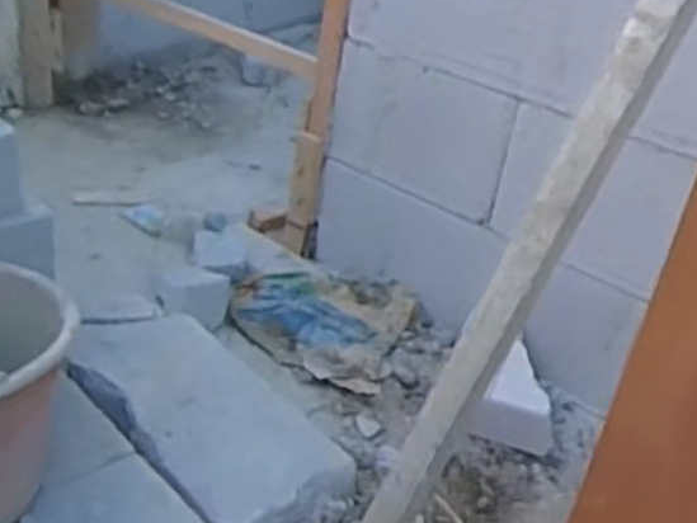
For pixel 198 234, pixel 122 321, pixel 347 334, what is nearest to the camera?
pixel 122 321

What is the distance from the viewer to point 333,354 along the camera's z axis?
1.43 meters

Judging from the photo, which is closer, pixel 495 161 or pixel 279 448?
pixel 279 448

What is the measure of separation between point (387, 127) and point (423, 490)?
0.70 metres

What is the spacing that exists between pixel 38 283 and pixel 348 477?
44.2cm

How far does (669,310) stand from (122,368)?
35.28 inches

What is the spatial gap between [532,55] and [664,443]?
3.120 ft

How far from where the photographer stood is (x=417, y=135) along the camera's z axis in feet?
4.75

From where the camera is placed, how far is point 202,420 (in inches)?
44.08

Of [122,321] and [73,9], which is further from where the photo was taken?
[73,9]

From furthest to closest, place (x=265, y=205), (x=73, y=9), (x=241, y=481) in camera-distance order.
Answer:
(x=73, y=9) → (x=265, y=205) → (x=241, y=481)

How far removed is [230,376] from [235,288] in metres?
0.37

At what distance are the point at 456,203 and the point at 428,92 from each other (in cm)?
17.8

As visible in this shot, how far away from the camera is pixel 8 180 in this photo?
1062mm

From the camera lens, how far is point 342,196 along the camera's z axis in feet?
5.25

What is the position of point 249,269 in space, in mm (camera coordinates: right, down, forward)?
(-167, 14, 1568)

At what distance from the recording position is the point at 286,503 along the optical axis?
1.07m

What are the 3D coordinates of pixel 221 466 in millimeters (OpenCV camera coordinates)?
(-146, 236, 1062)

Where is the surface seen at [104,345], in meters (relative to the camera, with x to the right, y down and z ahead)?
(-0.324, 0.113, 1.217)

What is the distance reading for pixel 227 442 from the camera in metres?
1.09

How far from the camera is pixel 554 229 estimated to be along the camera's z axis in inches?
32.40

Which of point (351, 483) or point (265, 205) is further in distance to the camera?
point (265, 205)

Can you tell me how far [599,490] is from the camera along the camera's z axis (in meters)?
0.44
